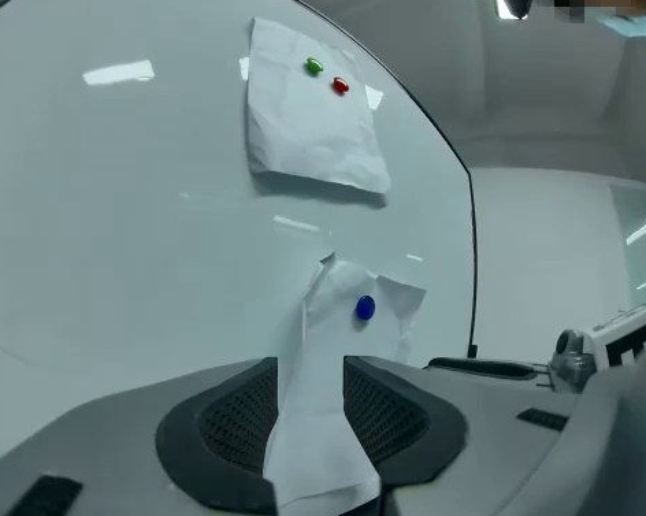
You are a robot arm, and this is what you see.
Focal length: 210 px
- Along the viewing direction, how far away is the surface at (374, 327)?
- ~25.5 cm
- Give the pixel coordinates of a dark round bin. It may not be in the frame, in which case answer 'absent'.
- absent
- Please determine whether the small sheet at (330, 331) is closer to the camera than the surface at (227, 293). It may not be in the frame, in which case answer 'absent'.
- no
